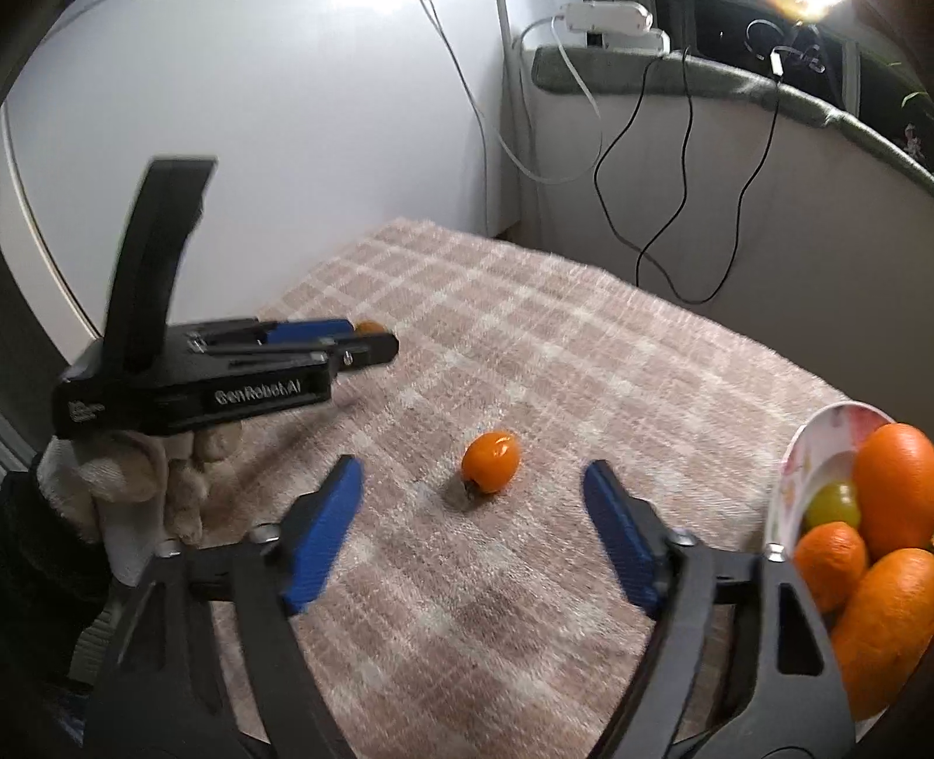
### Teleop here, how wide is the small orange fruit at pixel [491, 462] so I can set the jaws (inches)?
1.1 inches

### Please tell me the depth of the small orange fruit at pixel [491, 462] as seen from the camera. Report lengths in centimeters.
15.2 centimeters

